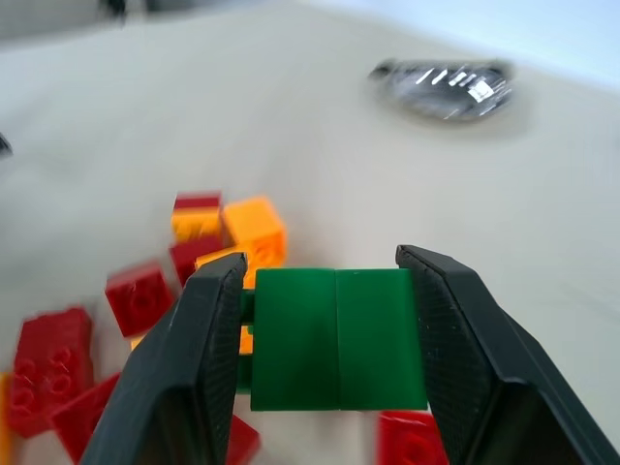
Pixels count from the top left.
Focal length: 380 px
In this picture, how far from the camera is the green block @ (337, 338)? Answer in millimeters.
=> approx. 85 millimeters
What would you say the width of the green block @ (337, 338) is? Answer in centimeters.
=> approx. 3.7 centimeters
